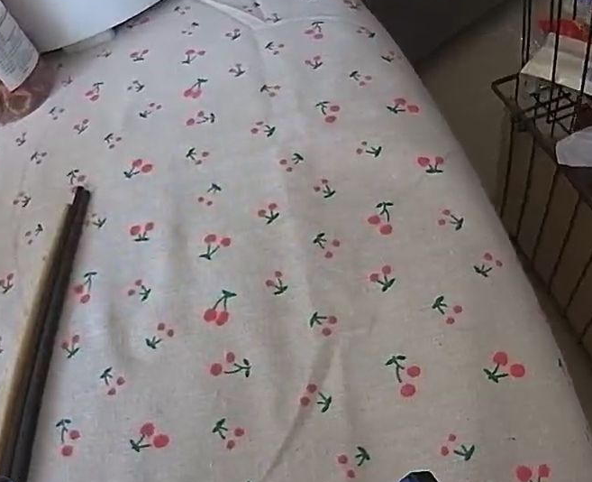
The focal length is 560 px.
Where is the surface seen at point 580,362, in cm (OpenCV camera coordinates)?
(28.8, 10.7, 49.3)

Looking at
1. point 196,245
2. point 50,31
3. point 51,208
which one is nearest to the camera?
point 196,245

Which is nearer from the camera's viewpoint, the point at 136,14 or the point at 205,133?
the point at 205,133

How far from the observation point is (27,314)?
0.26 m

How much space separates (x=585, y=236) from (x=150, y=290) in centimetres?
32.4

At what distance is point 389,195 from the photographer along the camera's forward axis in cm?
26.4

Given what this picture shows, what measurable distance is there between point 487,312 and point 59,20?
1.064 ft

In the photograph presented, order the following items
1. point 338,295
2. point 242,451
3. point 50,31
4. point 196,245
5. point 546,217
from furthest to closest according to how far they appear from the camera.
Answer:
point 546,217 → point 50,31 → point 196,245 → point 338,295 → point 242,451

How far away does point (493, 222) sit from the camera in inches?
9.85

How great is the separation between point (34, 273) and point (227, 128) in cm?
13.2

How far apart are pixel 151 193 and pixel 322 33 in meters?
0.15

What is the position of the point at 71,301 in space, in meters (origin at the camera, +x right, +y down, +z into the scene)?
(-0.112, 0.029, 0.261)

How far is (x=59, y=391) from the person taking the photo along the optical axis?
0.23 m

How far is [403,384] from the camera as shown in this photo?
211 mm

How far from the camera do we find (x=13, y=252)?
0.938 feet

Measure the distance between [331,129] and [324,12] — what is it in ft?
0.36

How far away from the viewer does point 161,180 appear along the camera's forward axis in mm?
293

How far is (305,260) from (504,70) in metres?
0.60

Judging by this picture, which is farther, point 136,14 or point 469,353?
point 136,14

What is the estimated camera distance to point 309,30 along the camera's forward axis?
343 mm

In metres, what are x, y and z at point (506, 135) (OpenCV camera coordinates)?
(0.182, -0.094, 0.451)

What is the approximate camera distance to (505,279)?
229 millimetres

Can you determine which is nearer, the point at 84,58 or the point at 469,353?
the point at 469,353
